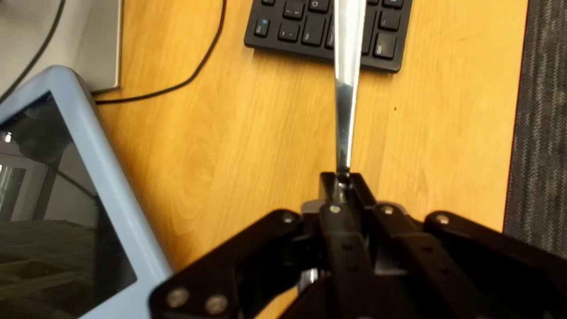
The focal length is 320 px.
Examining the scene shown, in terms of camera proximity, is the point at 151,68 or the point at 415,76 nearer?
the point at 415,76

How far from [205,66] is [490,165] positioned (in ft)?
0.825

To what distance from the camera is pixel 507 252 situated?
0.100 meters

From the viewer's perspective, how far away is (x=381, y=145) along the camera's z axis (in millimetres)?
265

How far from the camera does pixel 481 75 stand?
0.265 metres

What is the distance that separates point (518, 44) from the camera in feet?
0.876

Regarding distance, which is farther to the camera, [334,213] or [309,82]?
[309,82]

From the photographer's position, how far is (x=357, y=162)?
0.265 meters

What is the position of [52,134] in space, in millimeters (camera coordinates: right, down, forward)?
(-179, -20, 251)

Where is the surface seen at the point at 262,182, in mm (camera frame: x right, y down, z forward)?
(-18, 19, 271)

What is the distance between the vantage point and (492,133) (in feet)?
0.838

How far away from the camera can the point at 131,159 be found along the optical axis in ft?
0.941

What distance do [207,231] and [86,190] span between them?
95 mm

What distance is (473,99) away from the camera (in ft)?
0.861

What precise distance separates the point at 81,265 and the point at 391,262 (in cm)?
22.1

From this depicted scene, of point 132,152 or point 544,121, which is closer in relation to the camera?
point 132,152

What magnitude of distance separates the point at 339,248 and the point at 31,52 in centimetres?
35.7
